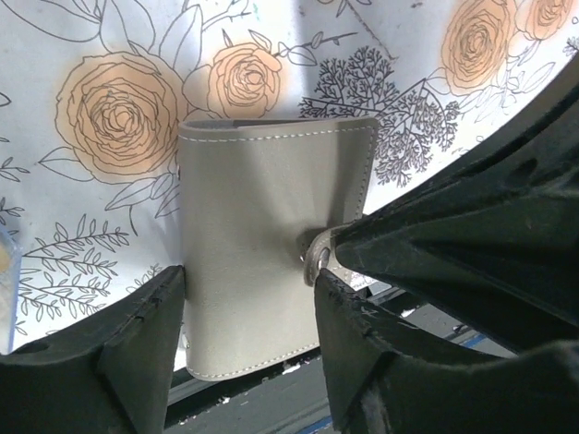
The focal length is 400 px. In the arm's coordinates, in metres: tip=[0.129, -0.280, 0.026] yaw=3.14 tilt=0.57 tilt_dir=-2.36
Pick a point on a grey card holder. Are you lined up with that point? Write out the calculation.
Grey card holder: at (276, 173)
Spot straight below the gripper: (247, 275)
Gap right in the image ~ 0.010 m
Gap up in the image ~ 0.040 m
Image right, in the arm's axes = (cos(yaw), sin(yaw)) = (cos(3.14), sin(3.14)) = (-1.000, 0.002)
Image up, in the arm's axes = (-sin(yaw), cos(yaw)) = (-0.002, -1.000)
Move = gap right * image right + gap up * image up = 0.010 * (-1.000, 0.002) + 0.040 * (-0.002, -1.000) = (-0.010, -0.040) m
New position = tip + move = (0.129, -0.280) + (-0.010, -0.040) = (0.119, -0.320) m
Length of the move = sqrt((-0.010)**2 + (-0.040)**2) = 0.041 m
Lined up (within 0.02 m)? 0.041 >= 0.02, so no
